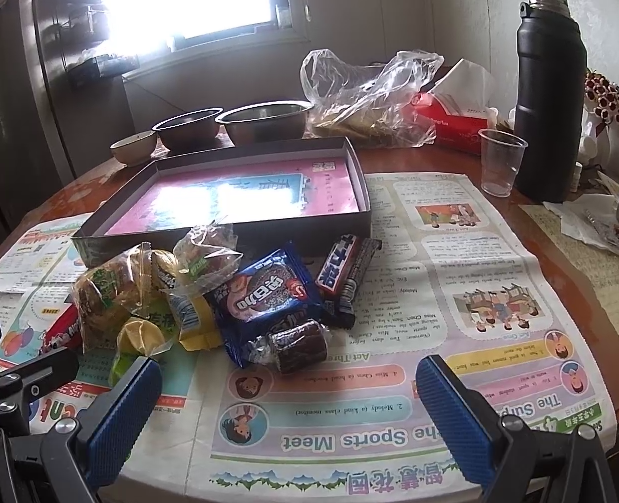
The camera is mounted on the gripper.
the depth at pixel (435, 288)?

The depth of pixel (435, 288) is 8.6 inches.

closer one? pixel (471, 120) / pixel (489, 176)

For pixel (471, 120) versus pixel (489, 176), closer to the camera is pixel (489, 176).

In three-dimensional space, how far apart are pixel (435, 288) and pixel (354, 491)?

Straight-line distance, pixel (435, 288) to pixel (354, 491): 6.1 inches.

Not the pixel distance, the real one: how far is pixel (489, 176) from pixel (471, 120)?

The estimated distance from pixel (471, 120) to pixel (489, 176) is 6.3 inches.

